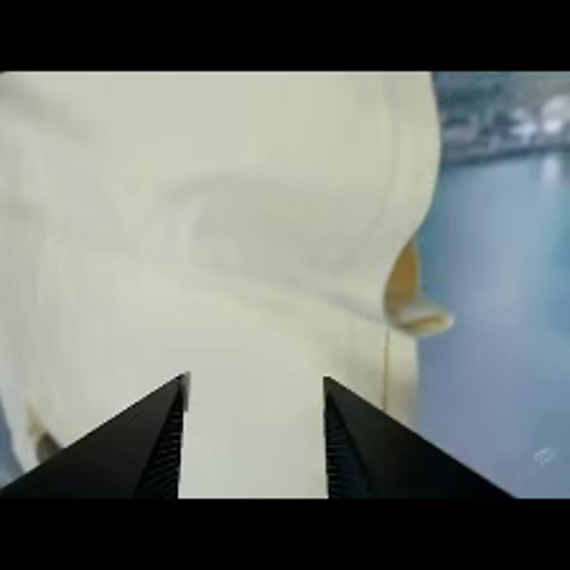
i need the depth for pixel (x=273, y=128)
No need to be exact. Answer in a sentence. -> From the lens, pixel (x=273, y=128) is about 27 centimeters away.
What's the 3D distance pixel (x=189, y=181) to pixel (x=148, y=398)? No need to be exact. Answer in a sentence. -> Between pixel (x=189, y=181) and pixel (x=148, y=398), the distance is 16 centimeters.
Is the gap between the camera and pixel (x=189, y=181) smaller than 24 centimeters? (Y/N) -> N
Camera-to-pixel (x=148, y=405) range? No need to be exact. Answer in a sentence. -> The range from the camera to pixel (x=148, y=405) is 16 centimeters.
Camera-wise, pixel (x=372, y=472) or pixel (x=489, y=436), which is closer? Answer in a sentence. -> When pixel (x=372, y=472) and pixel (x=489, y=436) are compared by distance to the camera, the closer is pixel (x=372, y=472).
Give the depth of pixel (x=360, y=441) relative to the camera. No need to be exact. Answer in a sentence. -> The range from the camera to pixel (x=360, y=441) is 16 centimeters.
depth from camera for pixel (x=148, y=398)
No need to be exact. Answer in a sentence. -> Pixel (x=148, y=398) lies at roughly 17 centimeters from the camera.
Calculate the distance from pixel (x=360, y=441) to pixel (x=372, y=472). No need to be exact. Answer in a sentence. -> Pixel (x=360, y=441) and pixel (x=372, y=472) are 1 centimeter apart.
